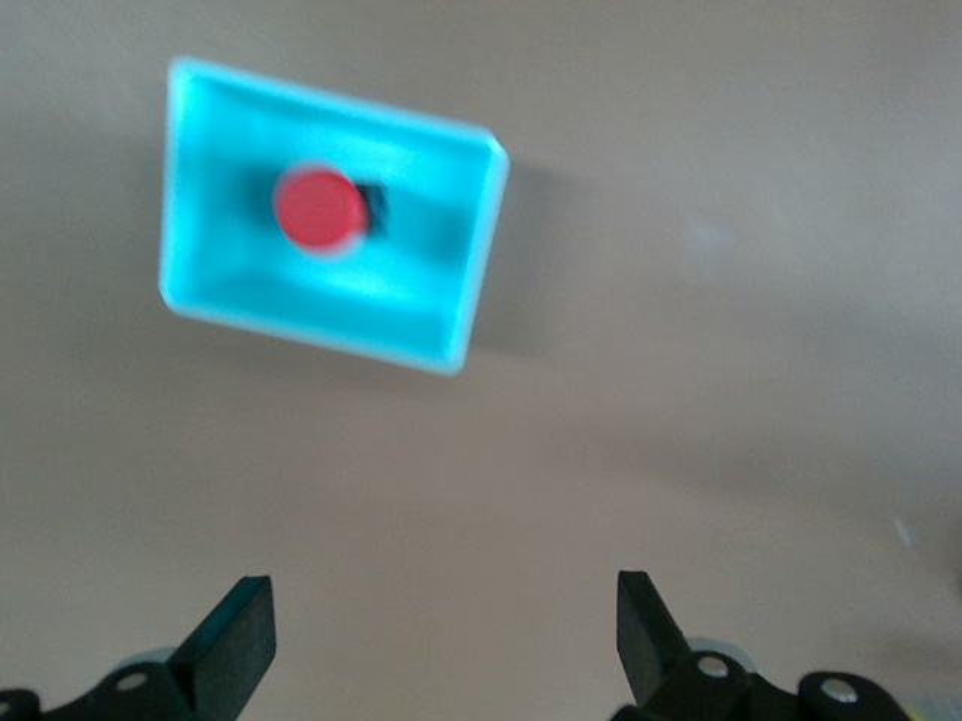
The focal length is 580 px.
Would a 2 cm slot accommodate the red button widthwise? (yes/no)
No.
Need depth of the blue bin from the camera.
34.5 cm.
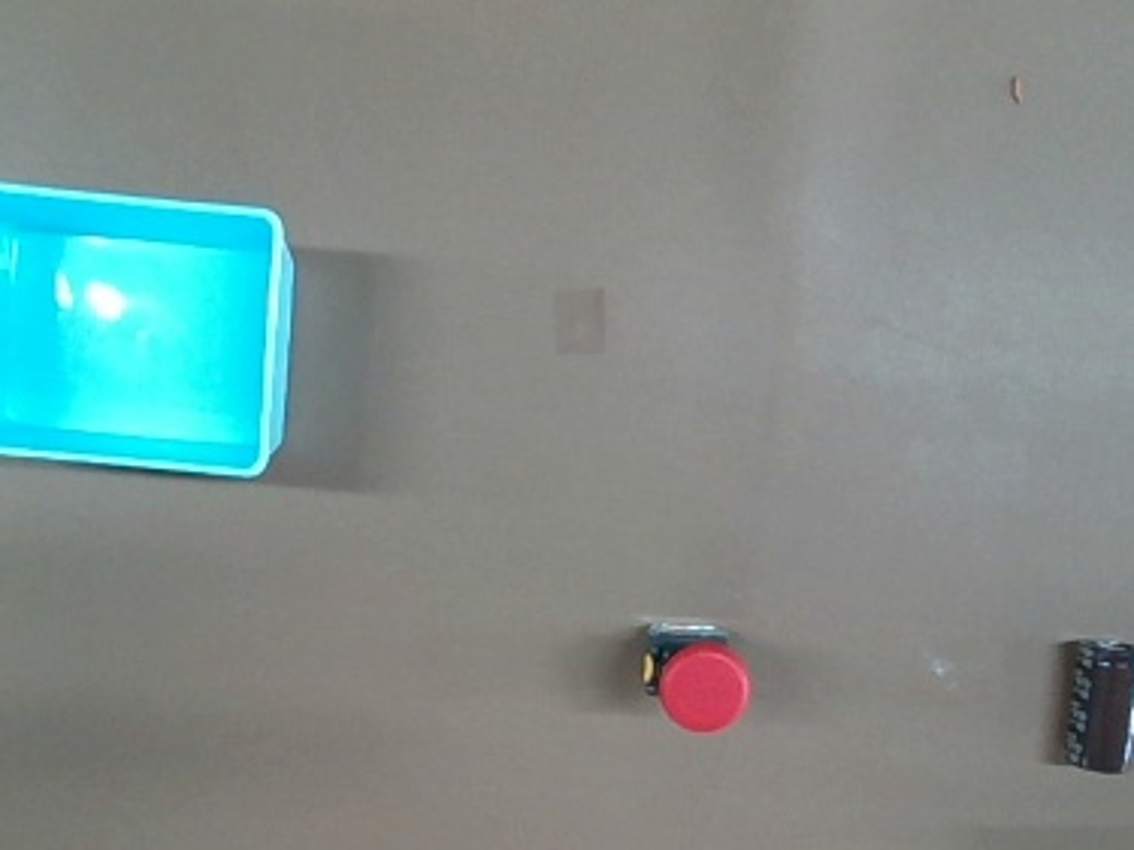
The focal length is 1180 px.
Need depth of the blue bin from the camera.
54.4 cm.
